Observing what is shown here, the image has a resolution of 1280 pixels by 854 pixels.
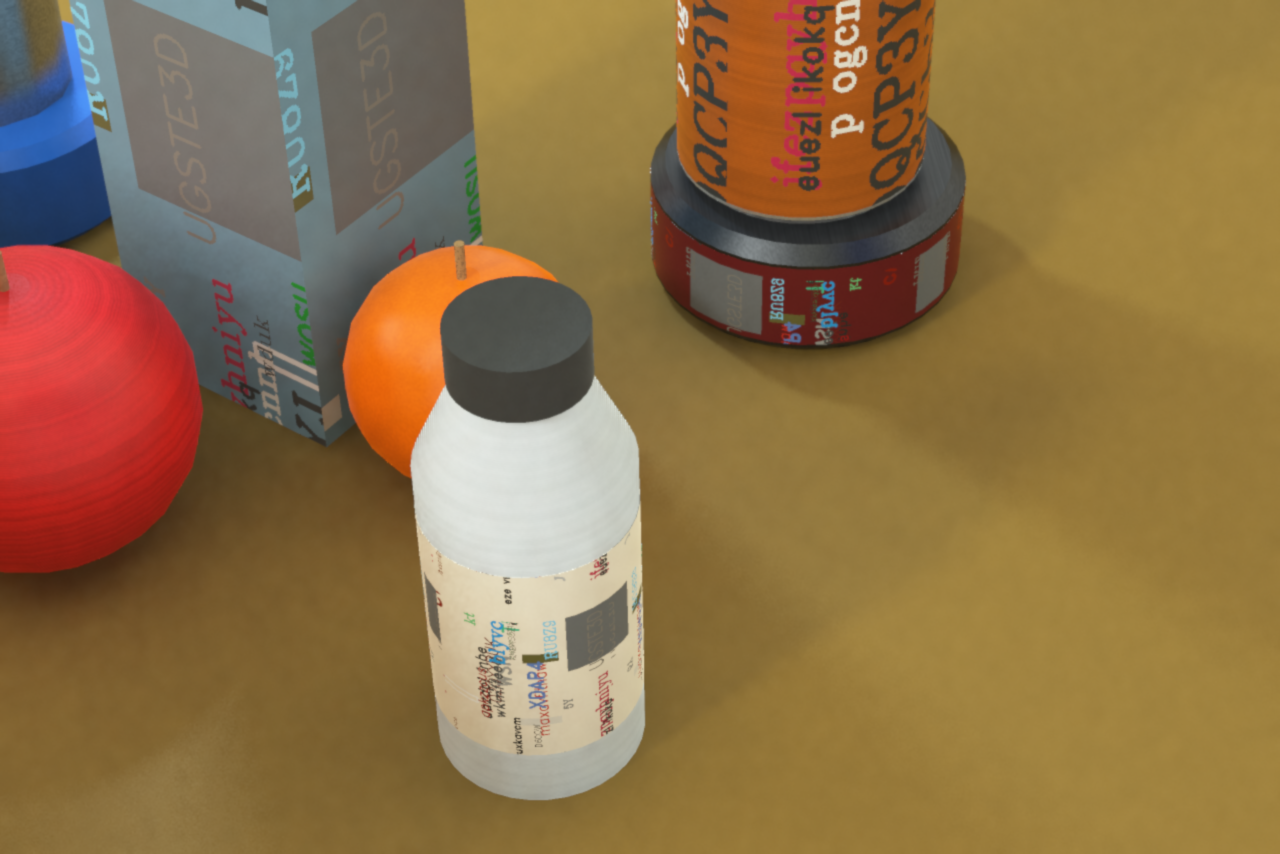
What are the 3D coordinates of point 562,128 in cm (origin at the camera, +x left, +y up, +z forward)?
(2.3, 8.9, 73.8)

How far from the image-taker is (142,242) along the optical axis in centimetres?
62.8

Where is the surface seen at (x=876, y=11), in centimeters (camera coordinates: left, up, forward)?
(-5.7, 10.1, 59.9)

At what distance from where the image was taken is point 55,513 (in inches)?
22.06

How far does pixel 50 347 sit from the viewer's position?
1.823 feet

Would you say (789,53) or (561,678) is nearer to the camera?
(561,678)

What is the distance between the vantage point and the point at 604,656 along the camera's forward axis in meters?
0.52

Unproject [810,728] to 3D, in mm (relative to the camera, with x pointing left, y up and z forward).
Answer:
(-39, -68, 558)

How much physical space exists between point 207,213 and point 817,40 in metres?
0.15

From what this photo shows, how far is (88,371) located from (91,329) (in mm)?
11

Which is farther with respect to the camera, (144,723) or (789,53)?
(789,53)

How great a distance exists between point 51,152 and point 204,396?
0.285 feet

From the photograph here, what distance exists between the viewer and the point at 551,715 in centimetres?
52.6

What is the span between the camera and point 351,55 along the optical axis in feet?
1.89

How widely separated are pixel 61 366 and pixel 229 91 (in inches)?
2.94

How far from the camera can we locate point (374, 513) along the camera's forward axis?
0.61 metres

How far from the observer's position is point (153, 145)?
0.60m

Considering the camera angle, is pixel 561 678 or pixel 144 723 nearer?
pixel 561 678

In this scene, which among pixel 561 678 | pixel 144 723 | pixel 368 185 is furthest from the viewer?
pixel 368 185

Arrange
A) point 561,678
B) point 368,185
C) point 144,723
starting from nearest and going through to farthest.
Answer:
point 561,678 → point 144,723 → point 368,185

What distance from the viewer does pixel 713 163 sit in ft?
2.09

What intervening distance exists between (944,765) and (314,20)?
0.22m

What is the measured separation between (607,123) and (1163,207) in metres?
0.17
